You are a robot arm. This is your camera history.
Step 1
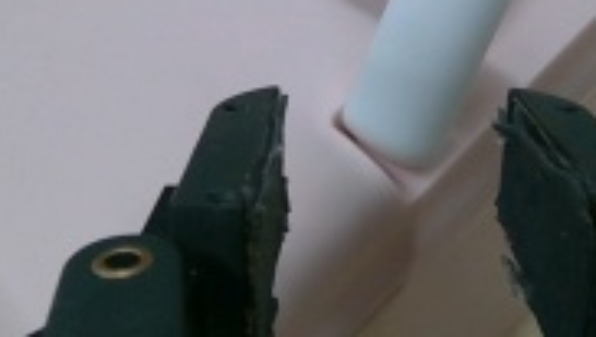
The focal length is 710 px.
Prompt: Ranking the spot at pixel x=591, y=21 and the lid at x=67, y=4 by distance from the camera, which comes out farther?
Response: The lid at x=67, y=4

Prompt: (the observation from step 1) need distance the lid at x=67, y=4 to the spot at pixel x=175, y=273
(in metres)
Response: 0.125 meters

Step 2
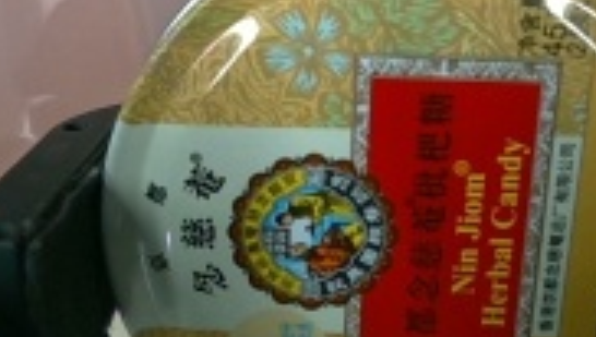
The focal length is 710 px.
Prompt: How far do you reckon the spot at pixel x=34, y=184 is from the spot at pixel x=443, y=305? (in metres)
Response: 0.042 meters

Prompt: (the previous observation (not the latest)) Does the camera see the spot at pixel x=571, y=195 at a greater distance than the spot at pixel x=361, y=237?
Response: No

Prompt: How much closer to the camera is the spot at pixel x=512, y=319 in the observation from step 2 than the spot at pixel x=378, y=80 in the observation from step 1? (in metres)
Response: 0.055 meters

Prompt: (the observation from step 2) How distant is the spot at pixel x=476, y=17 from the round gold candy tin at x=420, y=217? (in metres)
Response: 0.020 meters

